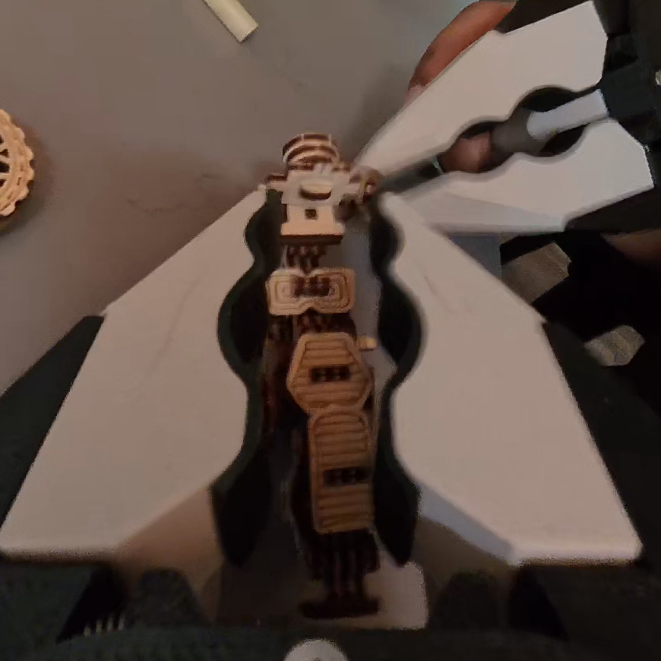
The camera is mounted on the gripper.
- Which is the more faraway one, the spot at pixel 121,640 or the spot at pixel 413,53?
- The spot at pixel 413,53.
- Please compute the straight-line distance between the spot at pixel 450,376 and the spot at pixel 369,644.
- 39 mm.
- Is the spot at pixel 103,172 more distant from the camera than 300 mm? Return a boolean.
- False
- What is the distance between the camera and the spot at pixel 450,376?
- 87 mm.
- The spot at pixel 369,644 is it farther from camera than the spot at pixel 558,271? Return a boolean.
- False
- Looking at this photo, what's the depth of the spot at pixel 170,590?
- 62 mm.
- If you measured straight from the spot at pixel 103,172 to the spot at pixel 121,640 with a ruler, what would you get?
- 135 mm.
